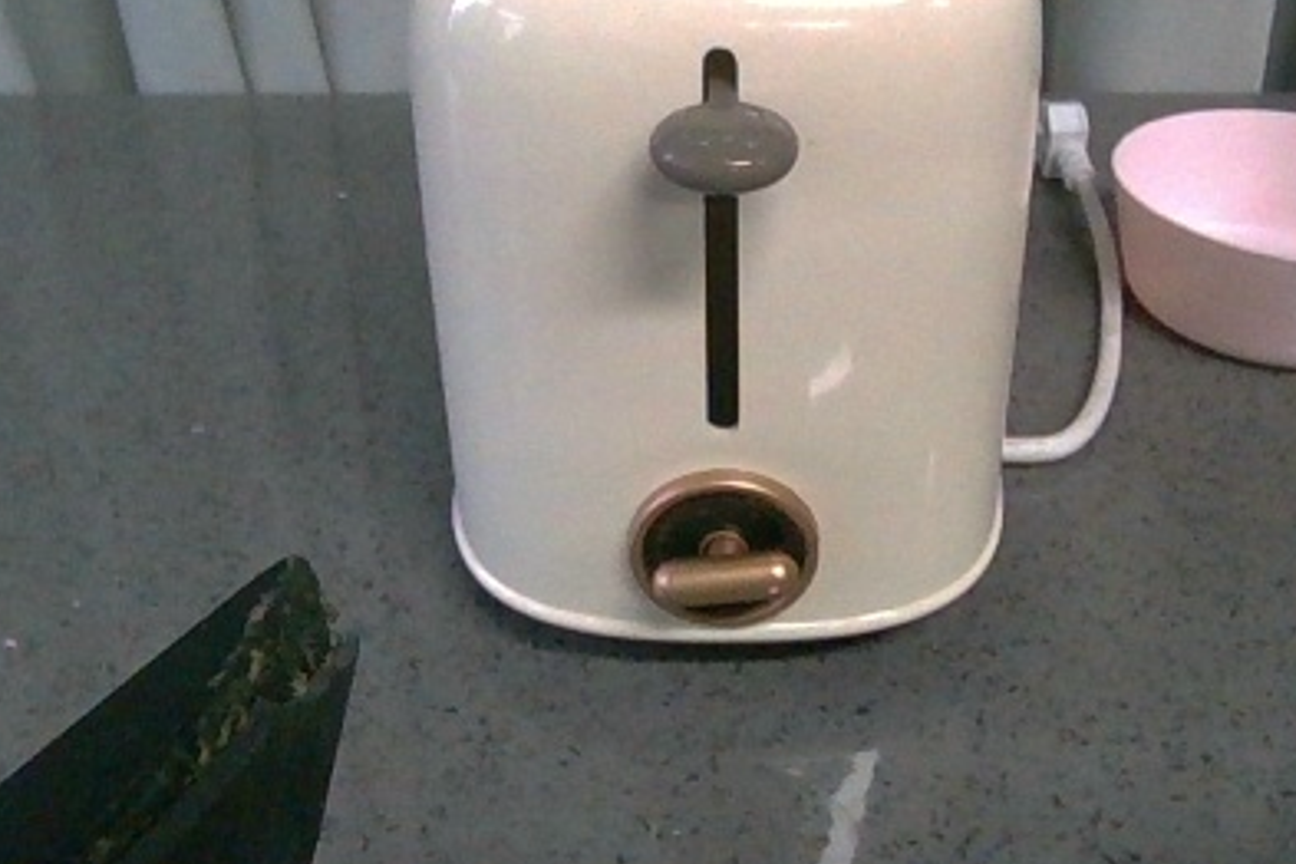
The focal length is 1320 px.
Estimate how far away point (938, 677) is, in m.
0.30
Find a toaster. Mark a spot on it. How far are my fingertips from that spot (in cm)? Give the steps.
Where the fingertips would meet: pixel (853, 576), depth: about 10.2 cm
Toaster: pixel (727, 130), depth: about 21.0 cm
Forward = object depth - fingertip depth = 21.0 - 10.2 = 10.8 cm
Right of the fingertips: about -1.1 cm
Down from the fingertips: about -4.8 cm
Straight-line distance = sqrt(forward^2 + right^2 + down^2) = sqrt(10.8^2 + (-1.1)^2 + (-4.8)^2) = 11.9 cm
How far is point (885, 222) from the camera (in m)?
0.24
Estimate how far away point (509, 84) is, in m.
0.23
